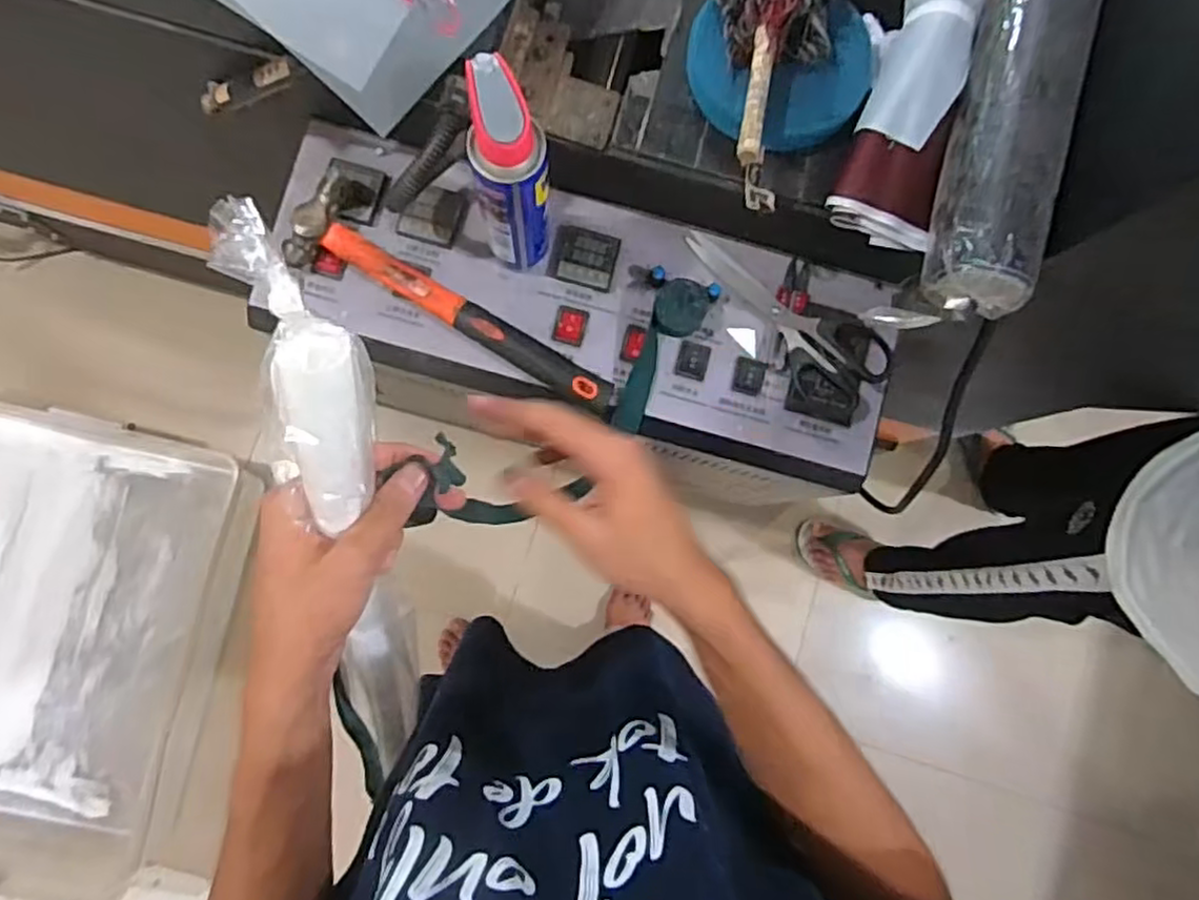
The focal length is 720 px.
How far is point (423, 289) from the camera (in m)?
0.585
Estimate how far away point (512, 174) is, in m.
0.499
